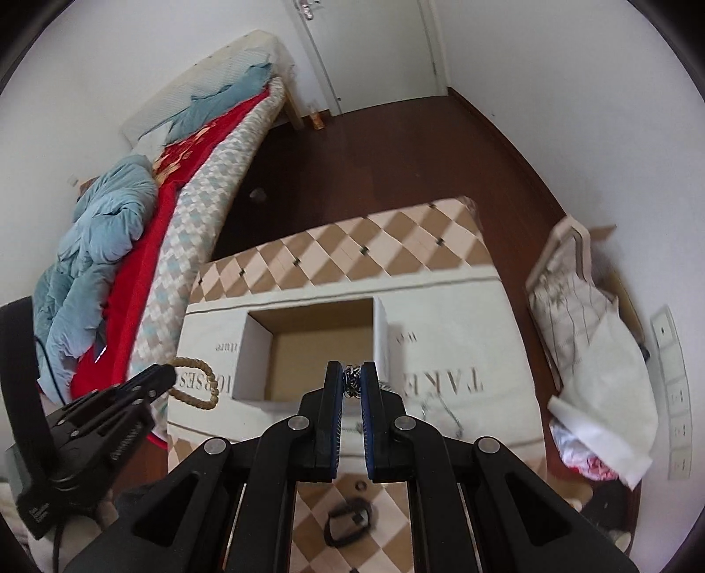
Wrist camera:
| distance to the point at [283, 84] minus distance to the point at [330, 457] (millimeters) | 1238 |
| Euclidean the point at [330, 457]–the point at [382, 283] (millimeters) | 333 |
| camera range gap the point at [389, 87] over the point at [382, 283] (millimeters) | 1177 |
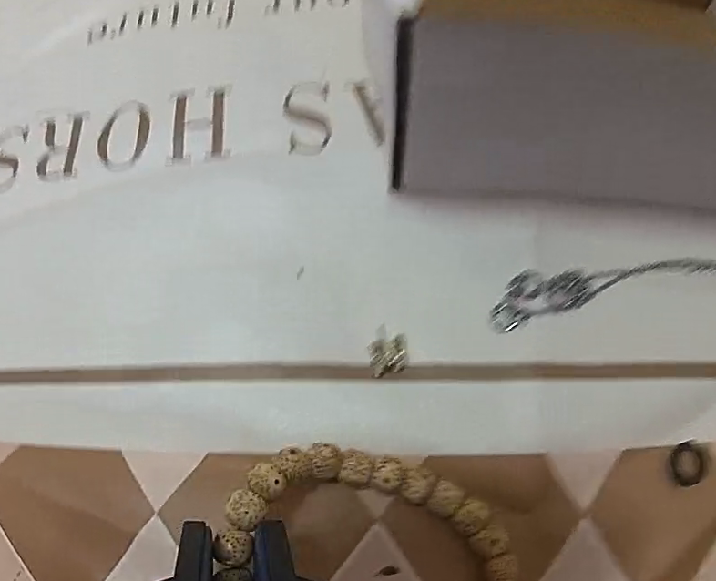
| Euclidean the point at [95, 164]–the point at [22, 60] (millimeters) | 82 |
| camera range gap the point at [22, 60] over the point at [251, 275] (millimeters) | 38 |
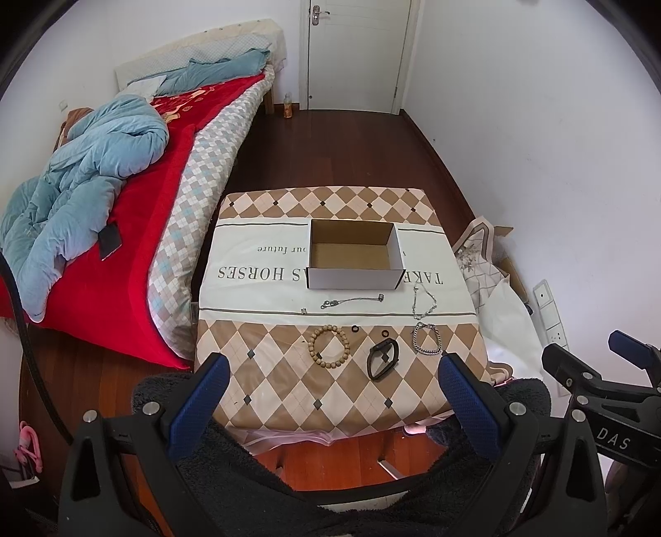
| Euclidean the point at [541, 198]–the point at [508, 356] (millimeters) | 607 |
| camera range gap the point at [508, 356] over the point at [222, 324] (millimeters) | 215 |
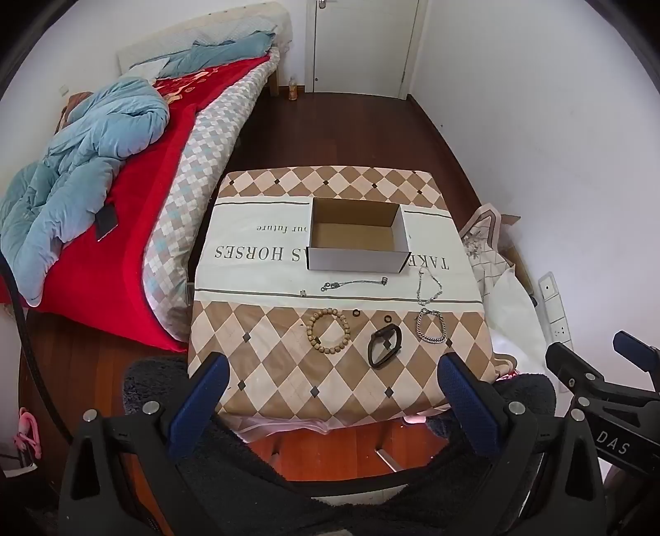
| Euclidean the point at [291, 229]–the point at [249, 258] (millimeters) | 106 |
